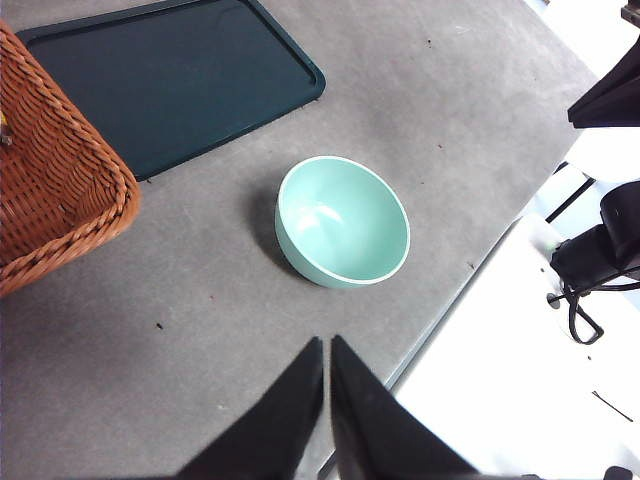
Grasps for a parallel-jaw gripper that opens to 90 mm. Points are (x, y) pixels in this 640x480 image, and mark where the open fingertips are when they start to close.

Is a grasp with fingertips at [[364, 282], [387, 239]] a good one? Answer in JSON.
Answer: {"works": false, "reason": "too_narrow"}

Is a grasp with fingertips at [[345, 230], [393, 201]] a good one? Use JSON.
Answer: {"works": true}

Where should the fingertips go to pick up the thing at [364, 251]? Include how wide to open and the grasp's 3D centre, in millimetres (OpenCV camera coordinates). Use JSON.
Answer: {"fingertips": [[272, 165], [315, 206]], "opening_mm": 54, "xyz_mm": [-30, -49, 409]}

